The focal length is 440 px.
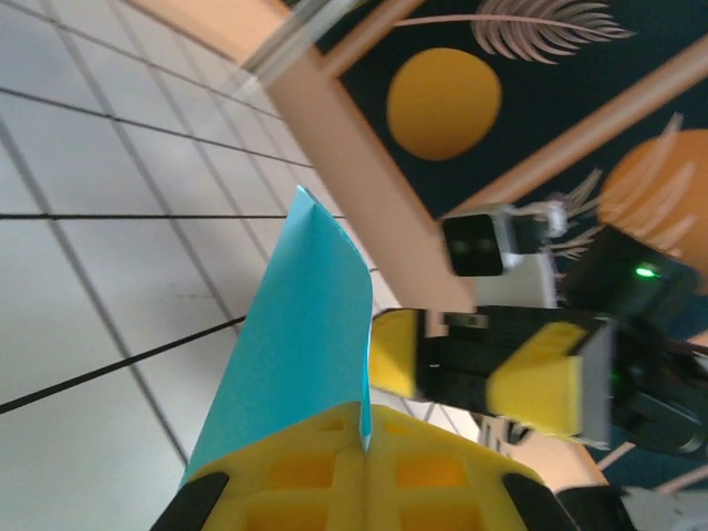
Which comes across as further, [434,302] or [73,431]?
[434,302]

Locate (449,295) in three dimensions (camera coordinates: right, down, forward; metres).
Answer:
(0.163, 0.047, 0.733)

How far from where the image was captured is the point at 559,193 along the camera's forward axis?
66.4 centimetres

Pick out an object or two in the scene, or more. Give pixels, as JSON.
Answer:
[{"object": "paper", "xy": [300, 332]}]

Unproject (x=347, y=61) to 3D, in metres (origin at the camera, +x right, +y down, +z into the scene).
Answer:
(-0.007, -0.359, 0.756)

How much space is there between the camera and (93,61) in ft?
1.261

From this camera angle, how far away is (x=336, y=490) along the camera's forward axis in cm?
6.1

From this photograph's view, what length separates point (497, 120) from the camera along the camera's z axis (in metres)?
0.685

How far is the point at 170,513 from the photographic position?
2.19 inches

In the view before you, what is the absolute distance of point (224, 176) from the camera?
465 millimetres

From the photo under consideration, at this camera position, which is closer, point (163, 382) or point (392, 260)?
point (163, 382)

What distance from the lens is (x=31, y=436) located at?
7.46 inches

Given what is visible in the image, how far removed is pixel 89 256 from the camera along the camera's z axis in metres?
0.267

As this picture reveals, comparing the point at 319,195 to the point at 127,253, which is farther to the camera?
the point at 319,195

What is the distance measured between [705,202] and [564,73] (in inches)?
10.55

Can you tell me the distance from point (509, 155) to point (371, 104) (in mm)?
247

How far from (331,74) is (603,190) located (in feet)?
1.586

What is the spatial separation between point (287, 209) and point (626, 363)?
1.294ft
